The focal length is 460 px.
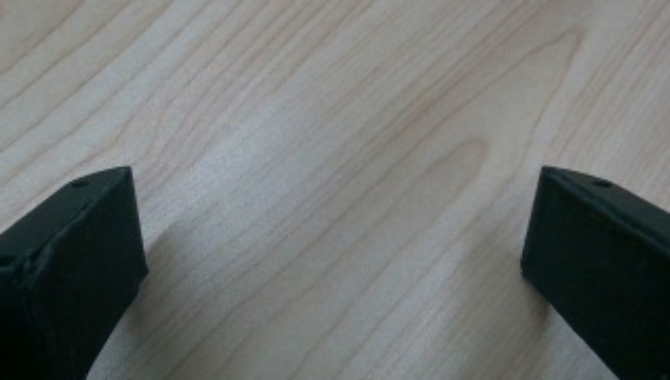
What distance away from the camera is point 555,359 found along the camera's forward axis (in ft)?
0.316

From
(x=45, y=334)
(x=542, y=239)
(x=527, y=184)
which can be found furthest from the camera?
(x=527, y=184)

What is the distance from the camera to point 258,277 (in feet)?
0.324

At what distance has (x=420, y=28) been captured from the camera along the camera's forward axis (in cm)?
13.1

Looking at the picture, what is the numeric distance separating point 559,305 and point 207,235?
2.85 inches

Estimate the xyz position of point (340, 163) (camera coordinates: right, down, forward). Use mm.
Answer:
(1, -6, 112)

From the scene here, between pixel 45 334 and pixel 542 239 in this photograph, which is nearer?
pixel 45 334

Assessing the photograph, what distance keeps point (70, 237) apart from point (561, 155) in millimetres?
110

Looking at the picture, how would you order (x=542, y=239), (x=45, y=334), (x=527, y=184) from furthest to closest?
(x=527, y=184) > (x=542, y=239) > (x=45, y=334)

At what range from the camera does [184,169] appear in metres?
0.108

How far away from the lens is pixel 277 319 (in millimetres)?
95

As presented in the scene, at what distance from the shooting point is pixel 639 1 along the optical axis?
141 millimetres

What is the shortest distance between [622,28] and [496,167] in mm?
62

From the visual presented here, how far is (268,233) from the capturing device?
103mm

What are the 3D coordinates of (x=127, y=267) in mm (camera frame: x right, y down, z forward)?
(-39, 14, 83)

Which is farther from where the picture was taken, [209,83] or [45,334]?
[209,83]

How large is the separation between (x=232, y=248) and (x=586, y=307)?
0.227ft

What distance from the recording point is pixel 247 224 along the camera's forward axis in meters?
0.104

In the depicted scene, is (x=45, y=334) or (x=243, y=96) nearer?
(x=45, y=334)

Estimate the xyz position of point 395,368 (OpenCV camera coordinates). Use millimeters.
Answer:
(12, 37, 93)

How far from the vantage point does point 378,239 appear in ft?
0.343

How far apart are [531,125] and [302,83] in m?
0.060
